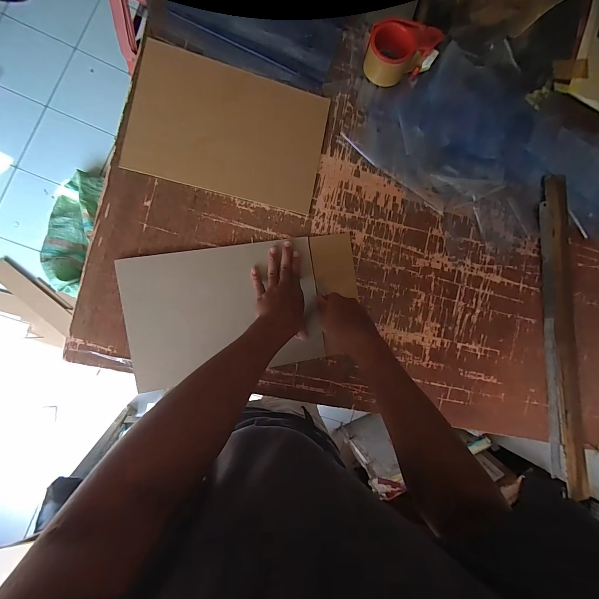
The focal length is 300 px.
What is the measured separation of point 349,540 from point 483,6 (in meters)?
1.046

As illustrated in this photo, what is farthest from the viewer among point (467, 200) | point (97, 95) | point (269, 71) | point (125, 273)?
point (97, 95)

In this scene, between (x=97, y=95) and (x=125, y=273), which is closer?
(x=125, y=273)

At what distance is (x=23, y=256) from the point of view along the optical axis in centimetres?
129.7

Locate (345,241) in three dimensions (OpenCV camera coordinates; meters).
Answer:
(0.092, -0.117, 0.591)

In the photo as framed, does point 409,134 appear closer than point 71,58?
Yes

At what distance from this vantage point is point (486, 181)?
24.80 inches

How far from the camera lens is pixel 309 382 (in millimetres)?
579

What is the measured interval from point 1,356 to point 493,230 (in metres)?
1.887

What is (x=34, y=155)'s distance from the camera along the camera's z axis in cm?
133.7

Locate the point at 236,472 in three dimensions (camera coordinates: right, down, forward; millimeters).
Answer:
(-64, 176, 301)

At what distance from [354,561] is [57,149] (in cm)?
183.2

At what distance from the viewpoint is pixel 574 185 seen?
0.687m

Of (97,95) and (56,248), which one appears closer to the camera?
(56,248)

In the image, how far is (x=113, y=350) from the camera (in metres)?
0.516

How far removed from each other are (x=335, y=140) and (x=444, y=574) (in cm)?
64.5

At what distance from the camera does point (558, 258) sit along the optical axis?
2.218 ft

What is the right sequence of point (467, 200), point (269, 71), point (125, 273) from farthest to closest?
1. point (467, 200)
2. point (269, 71)
3. point (125, 273)

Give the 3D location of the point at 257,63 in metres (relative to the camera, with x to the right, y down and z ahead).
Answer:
(-0.081, -0.454, 0.570)

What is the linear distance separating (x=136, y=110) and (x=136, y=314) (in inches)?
14.07

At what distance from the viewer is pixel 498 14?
25.70 inches

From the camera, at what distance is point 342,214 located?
1.940ft

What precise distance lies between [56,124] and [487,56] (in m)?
1.705
